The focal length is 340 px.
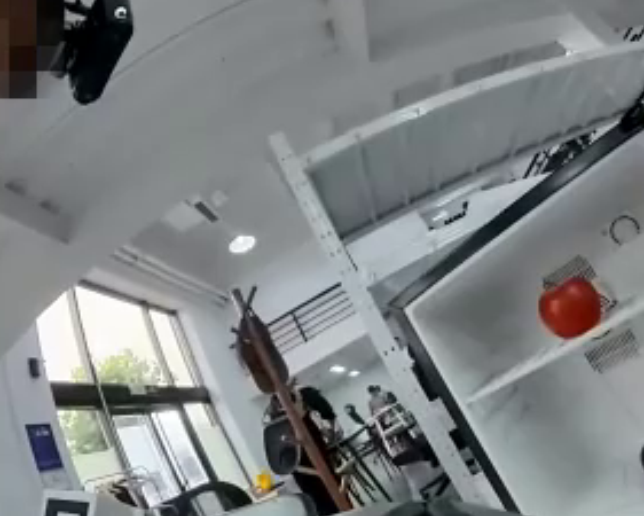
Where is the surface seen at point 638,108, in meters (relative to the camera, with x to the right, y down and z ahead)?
(0.290, -0.167, 0.245)

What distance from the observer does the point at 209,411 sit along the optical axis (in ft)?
19.105

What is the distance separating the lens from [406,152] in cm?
122.1

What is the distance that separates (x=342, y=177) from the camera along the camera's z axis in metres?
1.206

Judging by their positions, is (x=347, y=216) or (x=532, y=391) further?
(x=347, y=216)

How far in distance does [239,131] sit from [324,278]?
5.053m

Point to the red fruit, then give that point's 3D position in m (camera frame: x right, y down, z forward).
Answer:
[571, 308], at (0.286, 0.050, 0.330)

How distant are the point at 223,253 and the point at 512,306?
6249mm

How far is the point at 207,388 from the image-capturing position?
612.9cm

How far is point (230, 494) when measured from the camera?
2.700ft

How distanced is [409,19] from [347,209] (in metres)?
1.353

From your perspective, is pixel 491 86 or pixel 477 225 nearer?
pixel 477 225

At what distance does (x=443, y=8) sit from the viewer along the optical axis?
1.859m

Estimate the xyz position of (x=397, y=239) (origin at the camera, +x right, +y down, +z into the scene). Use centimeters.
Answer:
(124.1, -32.7, 578.4)

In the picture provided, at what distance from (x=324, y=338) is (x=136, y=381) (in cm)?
317.1

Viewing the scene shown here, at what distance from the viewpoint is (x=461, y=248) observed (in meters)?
0.413

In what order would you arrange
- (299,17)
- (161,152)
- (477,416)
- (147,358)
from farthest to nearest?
(147,358) > (161,152) > (299,17) > (477,416)

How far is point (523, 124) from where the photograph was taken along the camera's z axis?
1339mm
